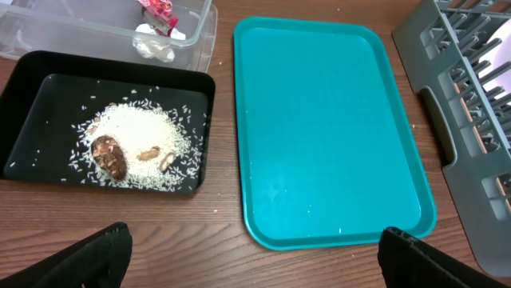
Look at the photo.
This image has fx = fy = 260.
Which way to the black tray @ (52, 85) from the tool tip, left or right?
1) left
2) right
1) left
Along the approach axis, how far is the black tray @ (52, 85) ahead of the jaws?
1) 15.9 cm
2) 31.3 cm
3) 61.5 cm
2) 31.3 cm
